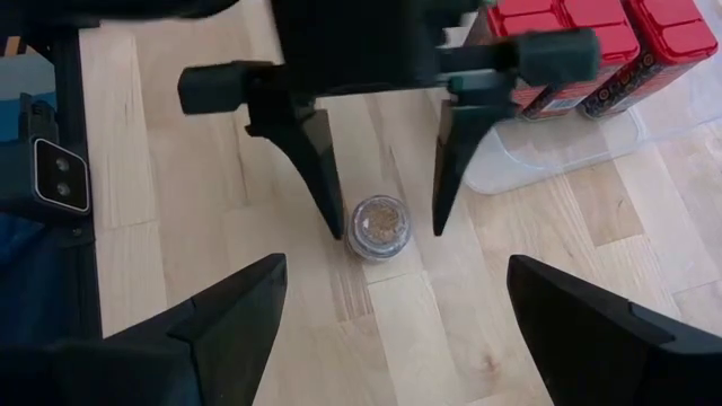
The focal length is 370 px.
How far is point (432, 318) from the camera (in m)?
0.272
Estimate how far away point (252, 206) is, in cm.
28.4
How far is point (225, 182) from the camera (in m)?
0.287
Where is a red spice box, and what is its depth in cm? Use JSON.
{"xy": [675, 37], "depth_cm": 24.8}
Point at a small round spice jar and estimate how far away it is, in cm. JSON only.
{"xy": [379, 224], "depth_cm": 23.1}
